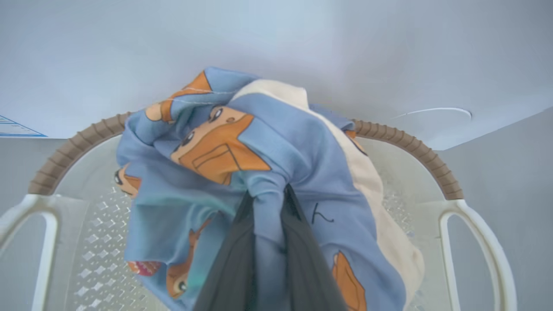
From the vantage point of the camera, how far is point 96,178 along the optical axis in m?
0.15

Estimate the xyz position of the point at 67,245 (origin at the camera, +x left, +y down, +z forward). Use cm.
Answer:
(13.7, 6.2, 13.3)

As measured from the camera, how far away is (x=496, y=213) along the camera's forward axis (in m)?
0.29

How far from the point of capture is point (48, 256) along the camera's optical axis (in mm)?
122

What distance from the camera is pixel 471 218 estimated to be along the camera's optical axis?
137 millimetres

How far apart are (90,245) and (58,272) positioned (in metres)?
0.03

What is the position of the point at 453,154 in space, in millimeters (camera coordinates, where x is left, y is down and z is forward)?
(-274, 5, 316)

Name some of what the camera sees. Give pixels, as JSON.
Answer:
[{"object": "cream perforated basket", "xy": [410, 142]}, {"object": "clothes", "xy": [259, 146]}]

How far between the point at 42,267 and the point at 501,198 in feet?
1.70

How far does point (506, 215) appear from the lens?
293 mm

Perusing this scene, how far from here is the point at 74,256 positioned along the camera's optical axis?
0.449ft

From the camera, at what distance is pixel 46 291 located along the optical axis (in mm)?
118

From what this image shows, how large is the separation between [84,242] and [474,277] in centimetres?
43.9

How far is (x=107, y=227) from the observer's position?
0.534 ft
